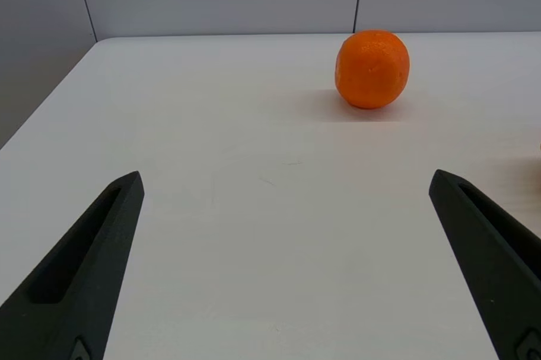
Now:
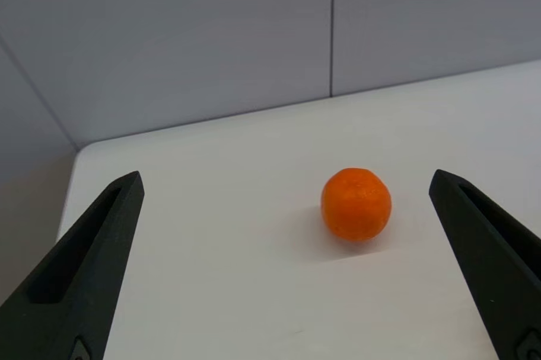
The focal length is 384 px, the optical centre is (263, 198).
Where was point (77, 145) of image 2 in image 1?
[97, 36]
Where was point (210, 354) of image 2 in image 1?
[193, 170]
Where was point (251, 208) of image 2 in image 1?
[262, 85]
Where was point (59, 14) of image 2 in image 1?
out of view
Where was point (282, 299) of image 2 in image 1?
[281, 141]
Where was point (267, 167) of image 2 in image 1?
[284, 64]
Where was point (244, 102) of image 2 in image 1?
[270, 21]
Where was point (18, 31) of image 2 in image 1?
out of view
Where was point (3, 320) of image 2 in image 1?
on the gripper
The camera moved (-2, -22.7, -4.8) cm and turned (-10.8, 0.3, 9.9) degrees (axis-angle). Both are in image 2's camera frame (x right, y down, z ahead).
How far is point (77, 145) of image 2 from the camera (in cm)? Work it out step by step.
In image 1: (97, 36)
Lens distortion: small
Corrected for the turn = (97, 36) rotated by (10.8, -0.3, -9.9) degrees = (44, -22)
Parallax in y = -22 - 145 = -167 px
Pixels from centre = -22 - 198 = -220 px
Depth = (focal length · move down - pixels from centre · move ahead) / parallax = (384 · (-22.7) - (-220) · (-4.8)) / (-167) = (-8716.8 - 1056) / (-167) = -9772.8 / (-167) = 58.5 cm
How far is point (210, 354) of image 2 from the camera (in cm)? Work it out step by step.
In image 1: (193, 170)
Lens distortion: small
Corrected for the turn = (193, 170) rotated by (10.8, -0.3, -9.9) degrees = (179, 109)
Parallax in y = 109 - 354 = -245 px
Pixels from centre = 109 - 198 = -89 px
Depth = (focal length · move down - pixels from centre · move ahead) / parallax = (384 · (-22.7) - (-89) · (-4.8)) / (-245) = (-8716.8 - 427.2) / (-245) = -9144 / (-245) = 37.3 cm
